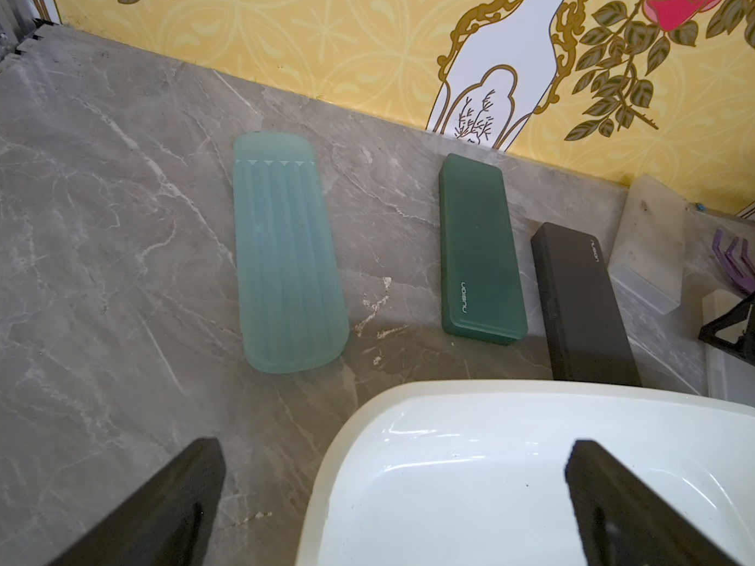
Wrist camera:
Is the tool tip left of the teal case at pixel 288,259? no
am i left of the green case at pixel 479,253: yes
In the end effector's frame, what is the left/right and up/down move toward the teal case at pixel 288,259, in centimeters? left 8.3 centimetres / down 5.2 centimetres
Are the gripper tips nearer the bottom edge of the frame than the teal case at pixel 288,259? yes
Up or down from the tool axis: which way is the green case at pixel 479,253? down
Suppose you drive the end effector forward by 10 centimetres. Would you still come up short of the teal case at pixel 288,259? yes
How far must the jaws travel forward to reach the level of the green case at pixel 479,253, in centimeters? approx. 24.2 centimetres
